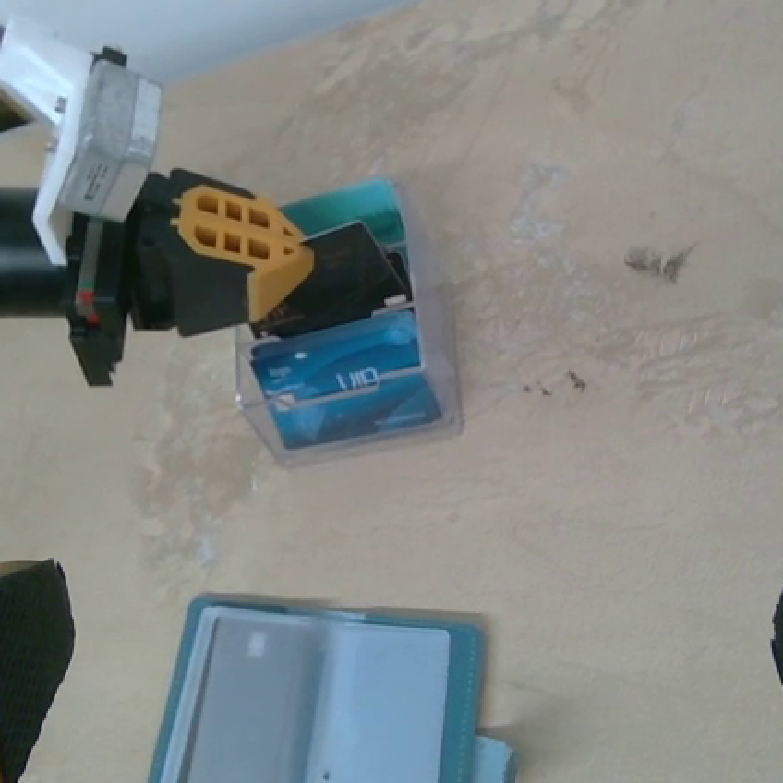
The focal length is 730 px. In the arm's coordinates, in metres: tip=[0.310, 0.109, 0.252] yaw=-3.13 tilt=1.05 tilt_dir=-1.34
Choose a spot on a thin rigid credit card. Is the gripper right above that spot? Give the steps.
Thin rigid credit card: pixel (349, 274)
Going straight down, the gripper lands at: (641, 710)
Error right in the picture ≈ -0.100 m
Error up in the picture ≈ 0.186 m
Picture right, in the arm's axes = (cos(yaw), sin(yaw)) = (cos(-3.13), sin(-3.13)) = (-1.000, -0.012)
Picture up, in the arm's axes = (-sin(yaw), cos(yaw)) = (0.012, -1.000)
Move = error right * picture right + error up * picture up = -0.100 * (-1.000, -0.012) + 0.186 * (0.012, -1.000) = (0.102, -0.185) m
New position = tip + move = (0.310, 0.109) + (0.102, -0.185) = (0.412, -0.076) m
Distance to move = sqrt(0.102^2 + (-0.185)^2) = 0.211 m
Lined up (within 0.02 m)? 0.211 >= 0.02, so no
